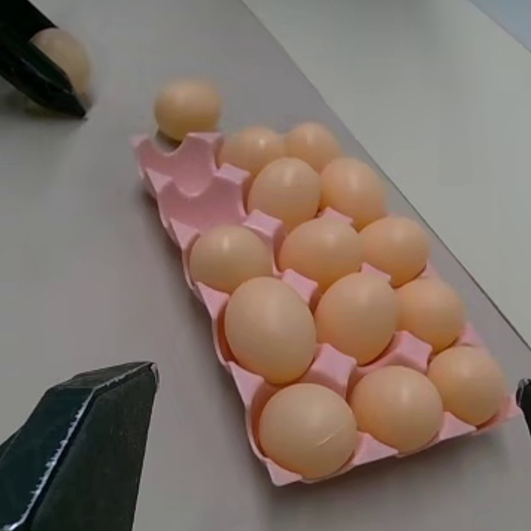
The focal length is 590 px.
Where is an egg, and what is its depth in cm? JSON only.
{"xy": [305, 427], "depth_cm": 22.5}
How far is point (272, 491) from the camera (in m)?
0.247
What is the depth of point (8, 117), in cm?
36.0
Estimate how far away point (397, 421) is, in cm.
24.3
